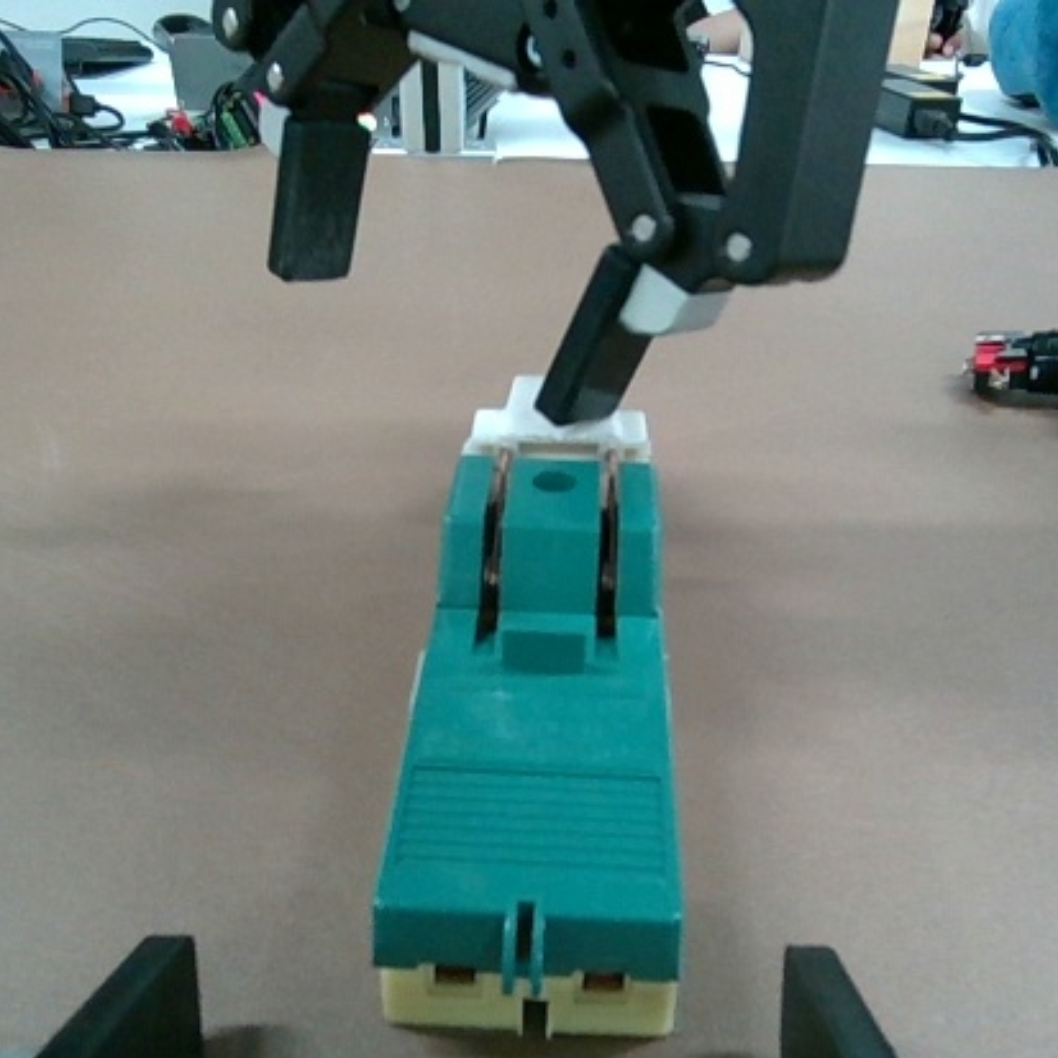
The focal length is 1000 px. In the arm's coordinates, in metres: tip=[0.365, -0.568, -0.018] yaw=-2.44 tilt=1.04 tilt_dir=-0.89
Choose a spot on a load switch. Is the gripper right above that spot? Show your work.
Load switch: at (536, 746)
Where the gripper would land: (488, 1001)
Offset right in the image: about 0.007 m
Offset up in the image: about 0.021 m
Image right, in the arm's axes = (cos(yaw), sin(yaw)) = (cos(-2.44), sin(-2.44)) = (-0.764, -0.645)
Image up, in the arm's axes = (-sin(yaw), cos(yaw)) = (0.645, -0.764)
Move = offset right * image right + offset up * image up = 0.007 * (-0.764, -0.645) + 0.021 * (0.645, -0.764) = (0.008, -0.021) m
Target = tip + move = (0.365, -0.568) + (0.008, -0.021) = (0.373, -0.589) m
Distance to move = sqrt(0.008^2 + (-0.021)^2) = 0.022 m
Lined up (within 0.02 m)? 0.022 >= 0.02, so no
